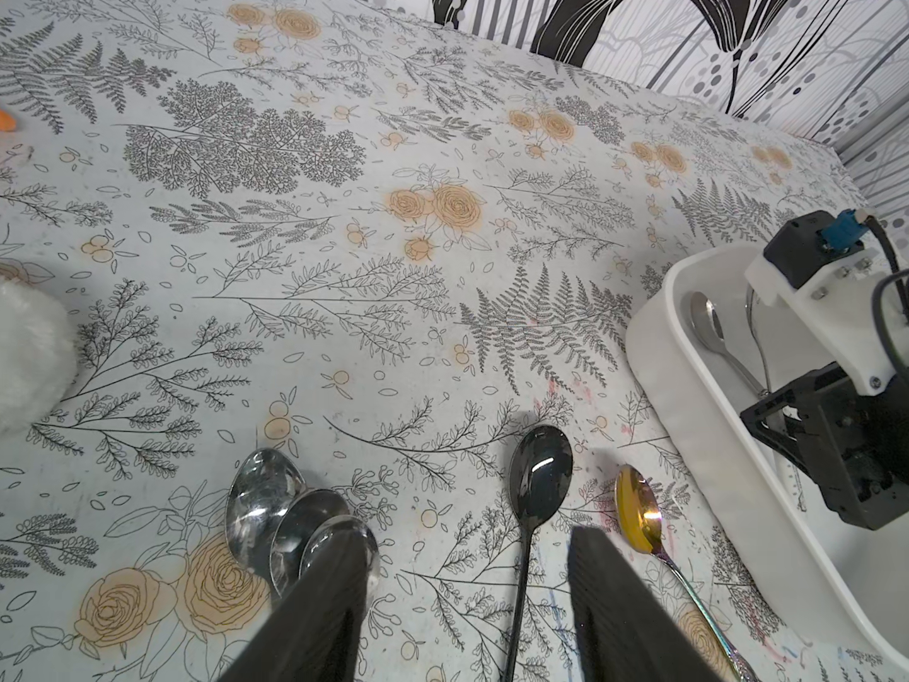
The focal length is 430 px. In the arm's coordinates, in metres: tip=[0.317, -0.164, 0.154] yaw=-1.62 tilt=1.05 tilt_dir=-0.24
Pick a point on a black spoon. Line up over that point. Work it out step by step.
Black spoon: at (539, 475)
Where the gripper would land: (368, 569)
Offset right in the image ≈ 0.088 m
Offset up in the image ≈ 0.042 m
Image right, in the arm's axes = (cos(yaw), sin(yaw)) = (cos(-1.62), sin(-1.62)) = (-0.049, -0.999)
Image up, in the arm's axes = (-sin(yaw), cos(yaw)) = (0.999, -0.049)
Move = offset right * image right + offset up * image up = 0.088 * (-0.049, -0.999) + 0.042 * (0.999, -0.049) = (0.038, -0.090) m
Target = tip + move = (0.317, -0.164) + (0.038, -0.090) = (0.355, -0.254) m
Distance to move = sqrt(0.038^2 + (-0.090)^2) = 0.098 m
Lined up before the move (within 0.02 m)? 0.098 >= 0.02, so no
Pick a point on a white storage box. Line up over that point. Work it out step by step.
White storage box: at (693, 350)
Where the gripper would land: (368, 569)
Offset right in the image ≈ 0.175 m
Offset up in the image ≈ 0.108 m
Image right, in the arm's axes = (cos(yaw), sin(yaw)) = (cos(-1.62), sin(-1.62)) = (-0.049, -0.999)
Image up, in the arm's axes = (-sin(yaw), cos(yaw)) = (0.999, -0.049)
Move = offset right * image right + offset up * image up = 0.175 * (-0.049, -0.999) + 0.108 * (0.999, -0.049) = (0.099, -0.180) m
Target = tip + move = (0.317, -0.164) + (0.099, -0.180) = (0.416, -0.344) m
Distance to move = sqrt(0.099^2 + (-0.180)^2) = 0.205 m
Lined up before the move (within 0.02 m)? 0.205 >= 0.02, so no
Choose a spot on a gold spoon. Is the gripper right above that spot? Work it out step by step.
Gold spoon: at (637, 515)
Where the gripper would land: (368, 569)
Offset right in the image ≈ 0.153 m
Offset up in the image ≈ 0.027 m
Image right, in the arm's axes = (cos(yaw), sin(yaw)) = (cos(-1.62), sin(-1.62)) = (-0.049, -0.999)
Image up, in the arm's axes = (-sin(yaw), cos(yaw)) = (0.999, -0.049)
Move = offset right * image right + offset up * image up = 0.153 * (-0.049, -0.999) + 0.027 * (0.999, -0.049) = (0.019, -0.154) m
Target = tip + move = (0.317, -0.164) + (0.019, -0.154) = (0.336, -0.318) m
Distance to move = sqrt(0.019^2 + (-0.154)^2) = 0.155 m
Lined up (within 0.02 m)? 0.155 >= 0.02, so no
